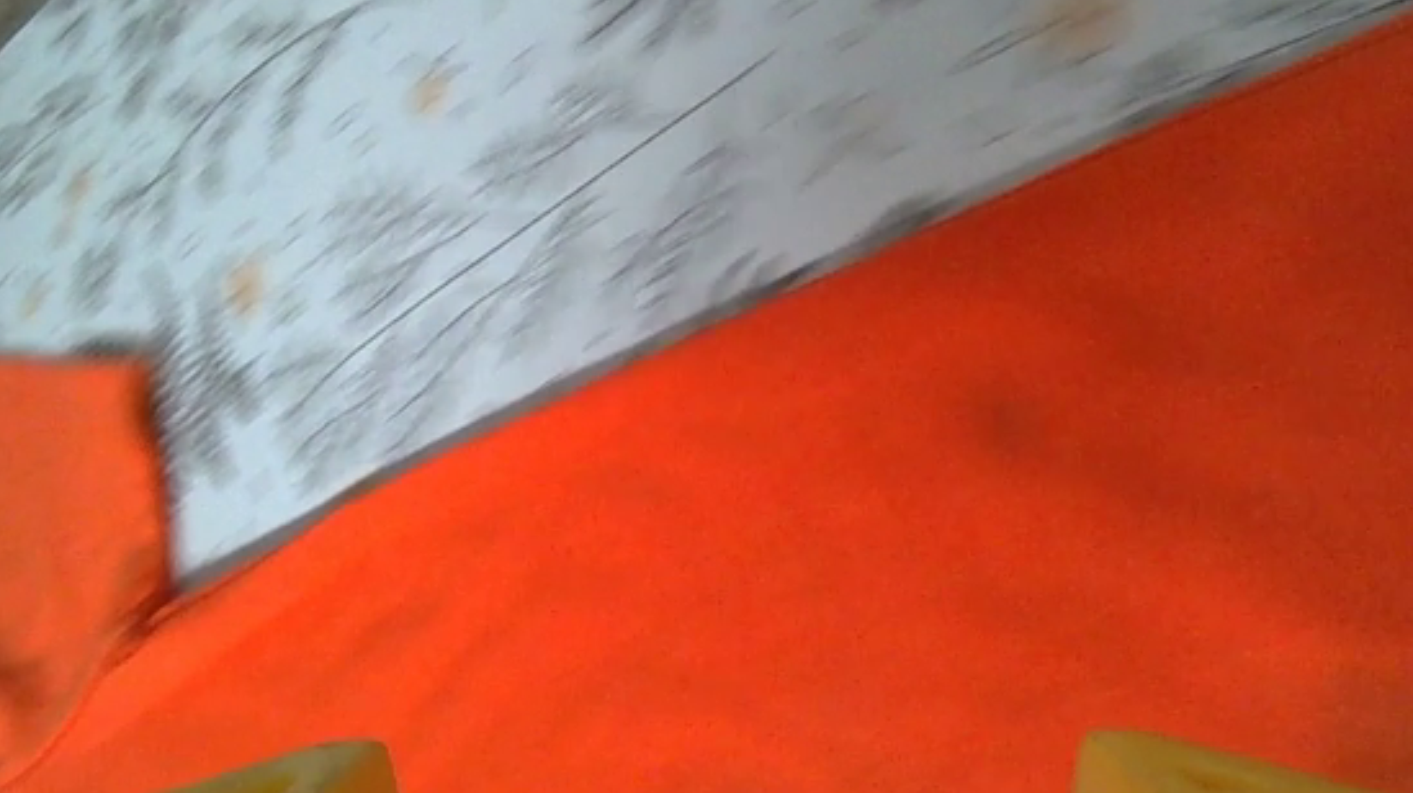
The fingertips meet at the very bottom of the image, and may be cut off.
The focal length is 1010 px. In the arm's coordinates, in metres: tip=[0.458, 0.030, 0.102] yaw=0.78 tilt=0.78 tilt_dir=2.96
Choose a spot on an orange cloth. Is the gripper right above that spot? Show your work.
Orange cloth: pixel (734, 652)
Going straight down, the gripper lands at: (983, 692)
Gap right in the picture ≈ -0.047 m
Gap up in the picture ≈ 0.005 m
Picture right, in the arm's axes = (cos(yaw), sin(yaw)) = (cos(0.78), sin(0.78)) = (0.711, 0.703)
Picture up, in the arm's axes = (-sin(yaw), cos(yaw)) = (-0.703, 0.711)
Move = gap right * picture right + gap up * picture up = -0.047 * (0.711, 0.703) + 0.005 * (-0.703, 0.711) = (-0.037, -0.029) m
New position = tip + move = (0.458, 0.030) + (-0.037, -0.029) = (0.421, 0.001) m
Length of the move = sqrt((-0.037)^2 + (-0.029)^2) = 0.047 m
Lined up (within 0.02 m)? 0.047 >= 0.02, so no
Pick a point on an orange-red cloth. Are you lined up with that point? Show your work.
Orange-red cloth: pixel (27, 480)
Going straight down, the gripper lands at: (983, 692)
Gap right in the picture ≈ -0.292 m
Gap up in the picture ≈ 0.054 m
Picture right, in the arm's axes = (cos(yaw), sin(yaw)) = (cos(0.78), sin(0.78)) = (0.711, 0.703)
Picture up, in the arm's axes = (-sin(yaw), cos(yaw)) = (-0.703, 0.711)
Move = gap right * picture right + gap up * picture up = -0.292 * (0.711, 0.703) + 0.054 * (-0.703, 0.711) = (-0.246, -0.167) m
New position = tip + move = (0.458, 0.030) + (-0.246, -0.167) = (0.212, -0.137) m
Length of the move = sqrt((-0.246)^2 + (-0.167)^2) = 0.297 m
Lined up (within 0.02 m)? 0.297 >= 0.02, so no
